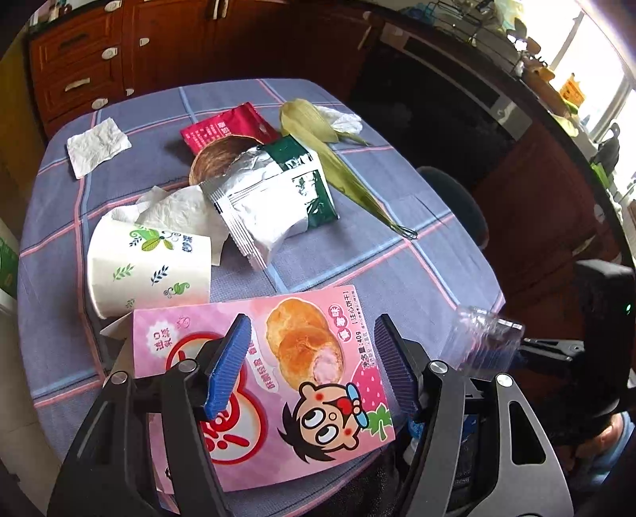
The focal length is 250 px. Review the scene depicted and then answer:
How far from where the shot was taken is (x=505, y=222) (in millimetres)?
566

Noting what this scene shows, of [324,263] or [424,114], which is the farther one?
[424,114]

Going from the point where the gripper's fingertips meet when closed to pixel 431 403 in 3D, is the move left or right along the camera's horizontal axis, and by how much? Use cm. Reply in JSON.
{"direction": "right", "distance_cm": 3.9}

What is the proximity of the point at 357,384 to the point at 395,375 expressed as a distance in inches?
2.44

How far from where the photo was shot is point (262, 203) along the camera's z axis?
19.3 cm

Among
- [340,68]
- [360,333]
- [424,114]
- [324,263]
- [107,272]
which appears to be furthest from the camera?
[340,68]

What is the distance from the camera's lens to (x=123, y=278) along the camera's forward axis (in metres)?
0.110

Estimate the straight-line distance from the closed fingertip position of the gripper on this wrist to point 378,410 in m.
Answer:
0.077

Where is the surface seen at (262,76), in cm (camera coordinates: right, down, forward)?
(-25.8, -96.7, 101.9)

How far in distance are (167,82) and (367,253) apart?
3.814ft

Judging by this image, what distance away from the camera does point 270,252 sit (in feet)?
0.649

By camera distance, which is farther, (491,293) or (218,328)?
(491,293)

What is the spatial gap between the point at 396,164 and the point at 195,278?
358 millimetres

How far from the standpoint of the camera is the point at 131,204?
19.8 centimetres

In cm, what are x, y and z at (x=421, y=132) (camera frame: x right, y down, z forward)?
(37.2, -42.5, 68.4)

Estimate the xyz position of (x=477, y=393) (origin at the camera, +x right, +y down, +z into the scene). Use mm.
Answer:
(59, 47, 61)

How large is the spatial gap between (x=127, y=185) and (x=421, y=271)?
1.154ft

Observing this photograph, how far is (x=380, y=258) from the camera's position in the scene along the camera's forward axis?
254 millimetres

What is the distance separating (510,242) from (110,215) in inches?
35.43

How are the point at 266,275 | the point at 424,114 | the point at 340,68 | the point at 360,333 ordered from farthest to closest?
the point at 340,68, the point at 424,114, the point at 266,275, the point at 360,333

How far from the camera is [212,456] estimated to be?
0.299ft

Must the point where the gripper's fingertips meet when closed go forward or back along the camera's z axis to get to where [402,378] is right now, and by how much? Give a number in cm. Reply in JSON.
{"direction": "back", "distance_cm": 5.2}

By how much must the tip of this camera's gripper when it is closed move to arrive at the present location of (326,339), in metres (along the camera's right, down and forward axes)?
(0.010, 0.015, 0.015)

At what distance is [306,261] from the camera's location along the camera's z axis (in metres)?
0.226

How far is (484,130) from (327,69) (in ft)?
2.327

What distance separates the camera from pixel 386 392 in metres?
0.181
